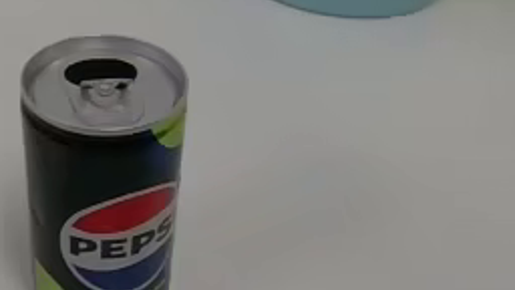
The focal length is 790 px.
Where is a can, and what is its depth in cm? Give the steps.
Location: (103, 190)
Endpoints: (27, 191), (178, 191)
Size in pixels = 178 - 27 = 151 px
Real size: about 4.9 cm
Depth = focal length * real size / size in pixels = 790 * 4.9 / 151 = 25.6 cm
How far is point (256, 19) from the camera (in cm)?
48.9
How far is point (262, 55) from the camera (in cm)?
45.5
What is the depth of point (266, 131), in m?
0.394
